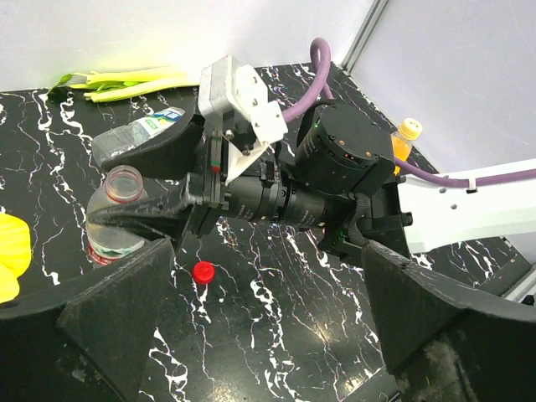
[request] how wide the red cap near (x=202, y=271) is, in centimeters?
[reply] 3.2 cm.
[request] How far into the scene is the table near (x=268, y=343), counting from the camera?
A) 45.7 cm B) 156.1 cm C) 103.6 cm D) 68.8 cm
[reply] A)
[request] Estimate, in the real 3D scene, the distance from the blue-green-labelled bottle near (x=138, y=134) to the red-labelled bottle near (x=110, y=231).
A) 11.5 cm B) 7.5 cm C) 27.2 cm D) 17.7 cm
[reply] C)
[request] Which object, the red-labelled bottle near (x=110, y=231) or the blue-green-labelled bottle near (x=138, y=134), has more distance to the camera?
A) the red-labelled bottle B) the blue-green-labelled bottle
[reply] B)
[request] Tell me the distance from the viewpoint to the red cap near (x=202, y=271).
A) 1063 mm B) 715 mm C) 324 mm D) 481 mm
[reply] D)
